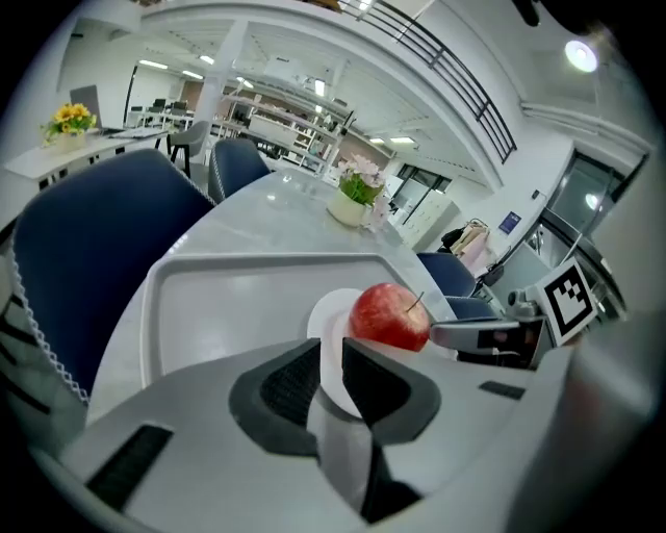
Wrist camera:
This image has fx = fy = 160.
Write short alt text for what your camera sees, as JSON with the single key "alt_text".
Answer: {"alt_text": "Wide-angle view past black gripper fingers of a red apple on a white plate, with a table, blue chairs and flowers in a bright open office"}
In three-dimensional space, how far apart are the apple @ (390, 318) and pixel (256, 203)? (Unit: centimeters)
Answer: roughly 34.5 centimeters
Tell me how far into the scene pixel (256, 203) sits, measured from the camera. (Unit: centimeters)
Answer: Looks like 32.0 centimeters.
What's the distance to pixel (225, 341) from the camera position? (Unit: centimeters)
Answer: Pixel (225, 341) sits about 10.8 centimeters away.
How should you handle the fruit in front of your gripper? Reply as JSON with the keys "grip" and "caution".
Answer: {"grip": "Close the fingers gently around the widest part of the fruit", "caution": "Avoid squeezing hard, as it can bruise, and keep clear of the stem"}
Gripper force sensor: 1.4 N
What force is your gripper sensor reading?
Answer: 1.4 N
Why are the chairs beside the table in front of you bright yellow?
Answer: They aren't yellow; they're dark blue.
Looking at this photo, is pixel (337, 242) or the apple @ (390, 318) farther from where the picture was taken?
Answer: Farther: pixel (337, 242)
